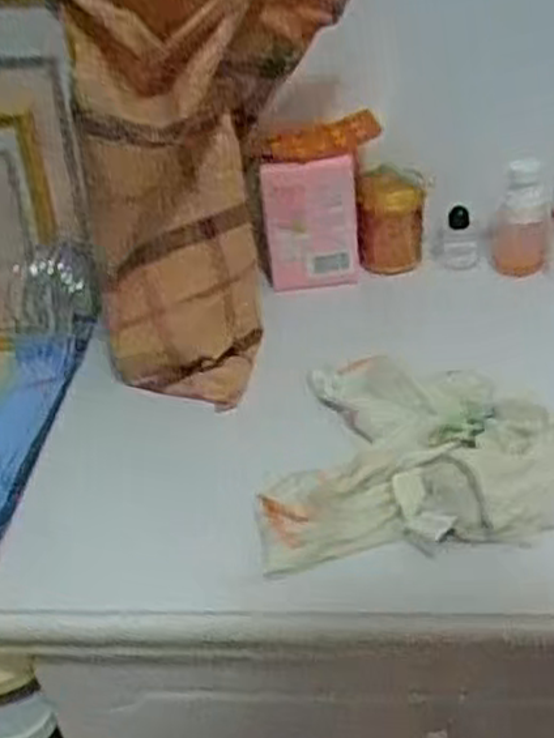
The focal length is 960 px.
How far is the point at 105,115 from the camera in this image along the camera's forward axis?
1.765 ft

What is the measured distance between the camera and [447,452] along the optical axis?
53.1 cm

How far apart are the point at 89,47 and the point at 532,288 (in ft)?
1.31

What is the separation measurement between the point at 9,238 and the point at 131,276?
246 millimetres

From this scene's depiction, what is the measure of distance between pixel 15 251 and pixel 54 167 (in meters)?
0.09

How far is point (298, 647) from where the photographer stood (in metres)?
0.50

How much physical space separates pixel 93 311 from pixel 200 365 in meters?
0.08

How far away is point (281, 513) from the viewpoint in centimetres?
52.8

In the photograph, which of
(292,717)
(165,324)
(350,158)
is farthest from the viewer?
(350,158)

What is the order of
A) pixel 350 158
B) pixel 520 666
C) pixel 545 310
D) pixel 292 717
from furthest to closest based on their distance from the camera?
pixel 545 310, pixel 350 158, pixel 292 717, pixel 520 666

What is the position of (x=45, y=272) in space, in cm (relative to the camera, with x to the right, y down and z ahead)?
(-14.6, -6.0, 61.8)

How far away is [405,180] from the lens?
2.406 feet

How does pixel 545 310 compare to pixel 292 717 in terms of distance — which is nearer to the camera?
pixel 292 717

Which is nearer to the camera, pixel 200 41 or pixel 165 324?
pixel 200 41

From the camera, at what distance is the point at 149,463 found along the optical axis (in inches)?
25.37

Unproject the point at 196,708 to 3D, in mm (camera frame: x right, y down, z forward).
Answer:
(-48, 204, 560)

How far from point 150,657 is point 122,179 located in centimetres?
27.4

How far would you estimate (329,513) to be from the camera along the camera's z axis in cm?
52.3

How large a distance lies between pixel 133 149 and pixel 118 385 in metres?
0.16

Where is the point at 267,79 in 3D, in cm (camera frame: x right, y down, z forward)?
(-0.6, -18.7, 64.0)

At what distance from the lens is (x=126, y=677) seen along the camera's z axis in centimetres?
54.6

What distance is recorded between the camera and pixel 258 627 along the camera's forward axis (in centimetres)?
48.6

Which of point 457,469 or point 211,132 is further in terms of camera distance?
point 211,132
